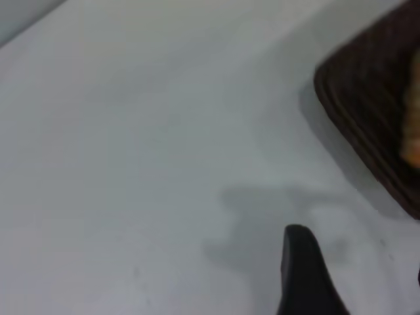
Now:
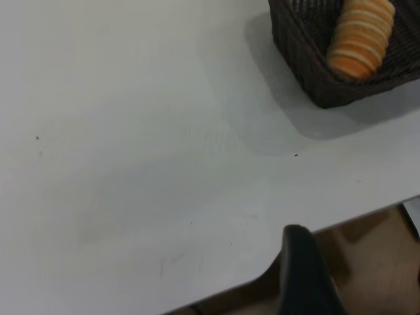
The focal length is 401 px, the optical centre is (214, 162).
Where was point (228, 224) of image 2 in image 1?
out of view
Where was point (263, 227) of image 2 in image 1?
out of view
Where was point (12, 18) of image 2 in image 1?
[68, 154]
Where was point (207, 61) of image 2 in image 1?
[268, 156]
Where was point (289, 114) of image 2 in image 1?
[368, 200]
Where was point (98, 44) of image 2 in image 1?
[158, 164]
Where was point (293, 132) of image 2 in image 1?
[376, 221]
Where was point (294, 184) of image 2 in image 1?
[389, 278]
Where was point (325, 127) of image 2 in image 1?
hidden
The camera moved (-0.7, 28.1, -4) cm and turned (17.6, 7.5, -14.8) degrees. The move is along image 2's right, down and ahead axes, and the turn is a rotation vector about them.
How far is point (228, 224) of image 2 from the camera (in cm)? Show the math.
Match in image 1: out of view, so can't triangulate
Estimated depth ~ 42.9 cm
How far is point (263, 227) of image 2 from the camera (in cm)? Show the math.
Match in image 1: out of view, so can't triangulate
Estimated depth ~ 42.8 cm
